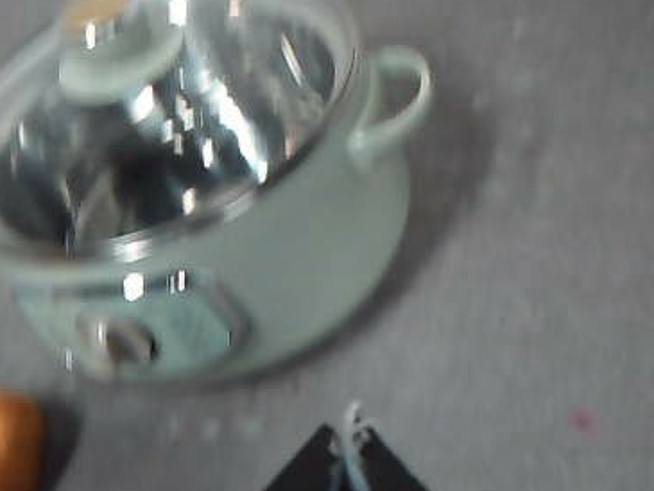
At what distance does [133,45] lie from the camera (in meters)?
0.421

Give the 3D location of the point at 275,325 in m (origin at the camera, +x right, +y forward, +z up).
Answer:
(-0.027, 0.426, -0.042)

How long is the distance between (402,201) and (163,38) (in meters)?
0.159

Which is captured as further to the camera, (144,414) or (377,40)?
(377,40)

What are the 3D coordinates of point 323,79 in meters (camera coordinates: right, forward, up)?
(-0.002, 0.473, 0.096)

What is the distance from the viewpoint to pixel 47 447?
1.603 feet

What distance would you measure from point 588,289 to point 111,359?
0.262m

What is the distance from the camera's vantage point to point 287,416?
45.3 centimetres

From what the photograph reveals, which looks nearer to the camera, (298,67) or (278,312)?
(278,312)

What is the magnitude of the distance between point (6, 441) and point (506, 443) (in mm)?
272

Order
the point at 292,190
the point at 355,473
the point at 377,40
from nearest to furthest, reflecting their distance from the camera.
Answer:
the point at 355,473
the point at 292,190
the point at 377,40

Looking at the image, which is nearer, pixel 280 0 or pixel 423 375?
pixel 423 375

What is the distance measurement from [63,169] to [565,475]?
35.8 cm

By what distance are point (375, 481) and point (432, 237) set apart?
408 mm

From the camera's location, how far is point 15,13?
0.871 meters

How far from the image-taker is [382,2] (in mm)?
694

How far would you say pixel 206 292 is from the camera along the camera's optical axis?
15.45 inches

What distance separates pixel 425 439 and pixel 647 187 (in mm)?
208

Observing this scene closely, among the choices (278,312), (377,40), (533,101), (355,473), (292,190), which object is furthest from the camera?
(377,40)

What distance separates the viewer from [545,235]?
0.483 m

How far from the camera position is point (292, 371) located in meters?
0.472

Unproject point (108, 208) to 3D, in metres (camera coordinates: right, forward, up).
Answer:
(-0.148, 0.554, 0.025)

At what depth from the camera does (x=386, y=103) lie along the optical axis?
1.456ft
